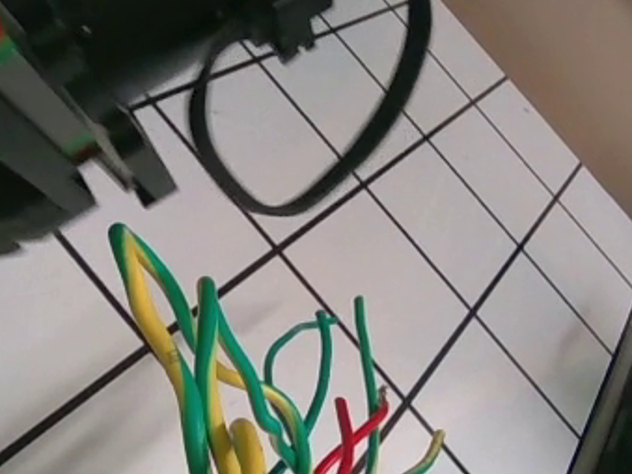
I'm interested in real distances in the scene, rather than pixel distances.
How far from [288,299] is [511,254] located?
0.709ft

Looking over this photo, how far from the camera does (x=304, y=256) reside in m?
0.384

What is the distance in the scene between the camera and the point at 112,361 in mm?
279

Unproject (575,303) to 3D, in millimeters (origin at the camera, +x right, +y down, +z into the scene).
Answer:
(180, 47, 536)

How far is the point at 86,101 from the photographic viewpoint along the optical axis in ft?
0.413

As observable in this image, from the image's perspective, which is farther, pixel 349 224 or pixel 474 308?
pixel 474 308

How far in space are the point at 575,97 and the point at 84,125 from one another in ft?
2.176

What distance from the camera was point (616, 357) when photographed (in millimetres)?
533

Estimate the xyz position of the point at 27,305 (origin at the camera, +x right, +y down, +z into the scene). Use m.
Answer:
(-0.110, 0.026, 0.269)

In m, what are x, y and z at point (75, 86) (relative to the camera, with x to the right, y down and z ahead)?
(-0.040, -0.025, 0.121)

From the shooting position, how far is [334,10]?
55.4cm

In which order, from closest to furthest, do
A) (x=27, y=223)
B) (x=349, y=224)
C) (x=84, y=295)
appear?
1. (x=27, y=223)
2. (x=84, y=295)
3. (x=349, y=224)

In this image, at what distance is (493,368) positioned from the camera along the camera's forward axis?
1.415 ft

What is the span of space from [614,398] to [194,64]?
0.436m

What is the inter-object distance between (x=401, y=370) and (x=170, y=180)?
9.45 inches

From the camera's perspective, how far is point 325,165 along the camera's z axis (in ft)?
1.440

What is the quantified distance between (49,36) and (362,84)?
423 mm

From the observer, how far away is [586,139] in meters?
0.728

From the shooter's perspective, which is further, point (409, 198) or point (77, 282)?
point (409, 198)

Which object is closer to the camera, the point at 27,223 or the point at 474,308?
the point at 27,223

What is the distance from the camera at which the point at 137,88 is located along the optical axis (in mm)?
134

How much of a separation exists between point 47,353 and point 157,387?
1.81 inches

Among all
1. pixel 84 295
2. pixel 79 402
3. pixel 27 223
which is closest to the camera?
pixel 27 223
